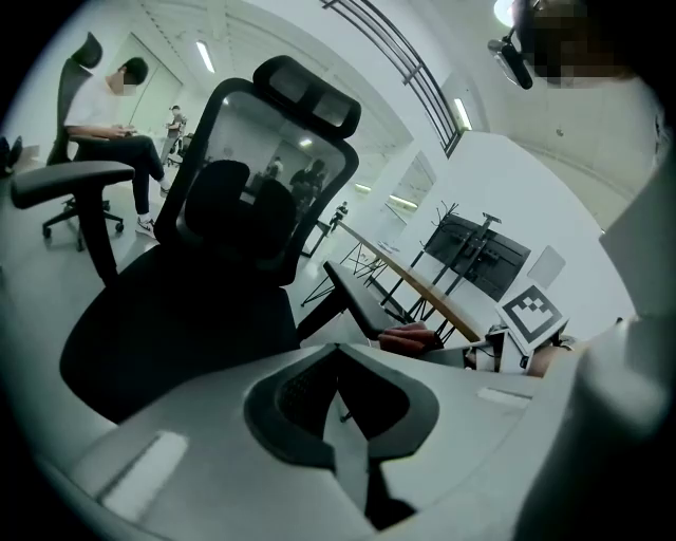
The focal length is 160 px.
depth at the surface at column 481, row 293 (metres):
1.5
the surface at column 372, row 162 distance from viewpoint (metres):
3.7
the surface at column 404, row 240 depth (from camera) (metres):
2.6
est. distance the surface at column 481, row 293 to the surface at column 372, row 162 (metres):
3.9
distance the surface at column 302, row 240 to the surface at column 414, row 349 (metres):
0.4
